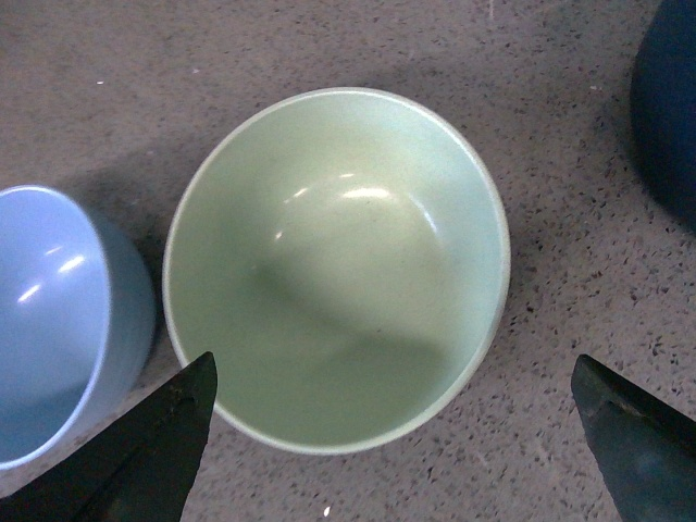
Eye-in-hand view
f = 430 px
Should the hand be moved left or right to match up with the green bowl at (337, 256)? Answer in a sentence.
That's left.
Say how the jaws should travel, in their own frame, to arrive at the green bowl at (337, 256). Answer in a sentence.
Go 1.4 centimeters left, 3.2 centimeters down and 11.1 centimeters forward.
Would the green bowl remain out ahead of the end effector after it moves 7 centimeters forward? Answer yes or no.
yes
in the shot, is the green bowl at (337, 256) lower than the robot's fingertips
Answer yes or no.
No.
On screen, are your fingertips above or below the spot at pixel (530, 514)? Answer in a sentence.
The fingertips appear above the spot at pixel (530, 514) in the photo.
